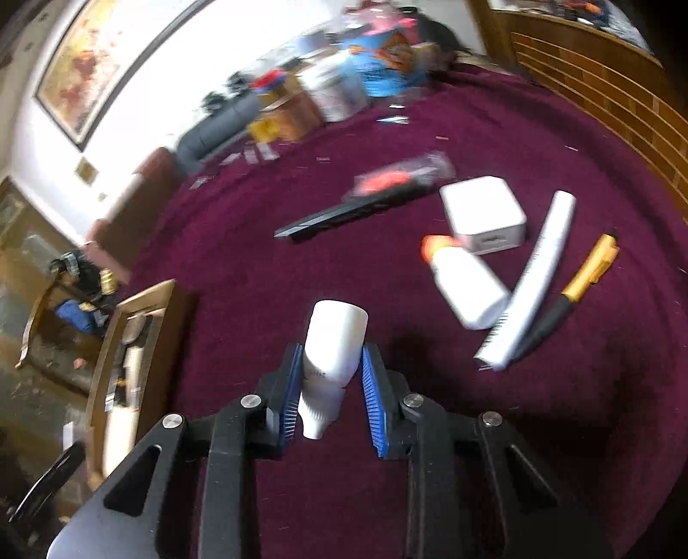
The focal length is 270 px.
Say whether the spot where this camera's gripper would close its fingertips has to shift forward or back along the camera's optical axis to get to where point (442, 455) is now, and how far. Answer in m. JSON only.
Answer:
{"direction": "back", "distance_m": 0.079}

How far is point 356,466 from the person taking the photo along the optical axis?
0.406 ft

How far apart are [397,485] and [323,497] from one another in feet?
0.152

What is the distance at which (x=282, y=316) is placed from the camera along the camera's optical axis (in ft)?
0.697

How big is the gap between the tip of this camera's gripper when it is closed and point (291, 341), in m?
0.072

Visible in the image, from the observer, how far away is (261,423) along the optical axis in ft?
0.233

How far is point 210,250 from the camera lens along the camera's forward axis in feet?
1.132

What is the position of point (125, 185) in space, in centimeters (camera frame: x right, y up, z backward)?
(-126.5, 60.1, -118.9)

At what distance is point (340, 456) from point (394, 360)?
67 mm

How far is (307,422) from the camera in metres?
0.107

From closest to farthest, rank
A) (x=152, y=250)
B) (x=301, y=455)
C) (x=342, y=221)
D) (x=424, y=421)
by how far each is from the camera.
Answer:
(x=424, y=421) < (x=301, y=455) < (x=342, y=221) < (x=152, y=250)

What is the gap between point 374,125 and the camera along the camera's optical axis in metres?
0.320

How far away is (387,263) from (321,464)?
0.472 ft

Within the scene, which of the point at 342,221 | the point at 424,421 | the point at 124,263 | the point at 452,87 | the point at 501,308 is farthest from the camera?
the point at 124,263

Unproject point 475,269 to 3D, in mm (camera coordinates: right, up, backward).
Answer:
(78, 7, -128)

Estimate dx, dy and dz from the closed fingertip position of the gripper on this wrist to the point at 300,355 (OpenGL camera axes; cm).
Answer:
(-1.4, 0.5, 1.9)

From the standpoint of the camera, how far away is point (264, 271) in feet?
0.841

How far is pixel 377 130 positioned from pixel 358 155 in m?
0.060

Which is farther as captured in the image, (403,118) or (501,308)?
(403,118)

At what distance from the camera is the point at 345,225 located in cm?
23.4

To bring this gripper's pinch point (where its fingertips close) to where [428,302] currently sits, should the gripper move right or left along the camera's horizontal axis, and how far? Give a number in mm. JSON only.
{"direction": "right", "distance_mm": 60}

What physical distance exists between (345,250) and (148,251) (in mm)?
540

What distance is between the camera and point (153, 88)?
1.126 m

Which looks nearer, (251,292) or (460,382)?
(460,382)

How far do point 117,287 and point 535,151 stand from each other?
84.17 inches

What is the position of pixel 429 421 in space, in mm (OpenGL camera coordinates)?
(28, -40, -64)

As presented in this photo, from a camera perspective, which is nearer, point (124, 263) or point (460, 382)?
point (460, 382)
